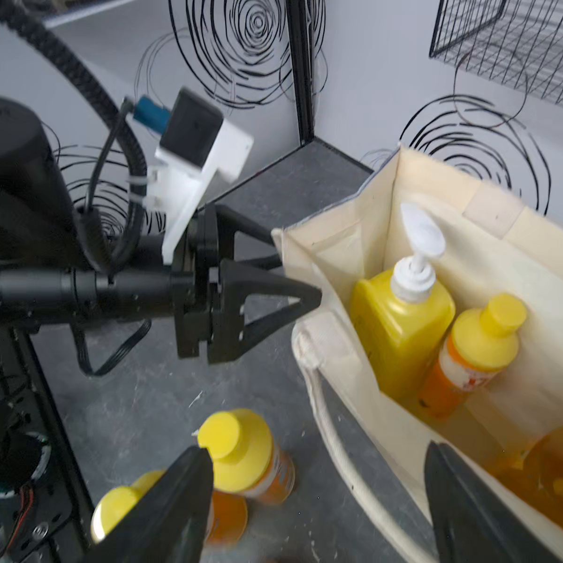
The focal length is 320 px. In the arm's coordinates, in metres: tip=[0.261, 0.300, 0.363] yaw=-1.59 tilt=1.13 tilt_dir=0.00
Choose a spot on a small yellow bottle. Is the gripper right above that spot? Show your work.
Small yellow bottle: at (253, 467)
Spot straight below the gripper: (332, 526)
Error right in the image ≈ -0.054 m
Error up in the image ≈ 0.023 m
Image right, in the arm's axes = (cos(yaw), sin(yaw)) = (cos(-1.59), sin(-1.59)) = (-0.019, -1.000)
Image up, in the arm's axes = (-sin(yaw), cos(yaw)) = (1.000, -0.019)
Move = error right · image right + error up · image up = -0.054 · (-0.019, -1.000) + 0.023 · (1.000, -0.019) = (0.024, 0.054) m
New position = tip + move = (0.261, 0.300) + (0.024, 0.054) = (0.285, 0.354) m
Length of the move = √(0.024² + 0.054²) = 0.059 m
Lined up (within 0.02 m)? 0.059 ≥ 0.02, so no
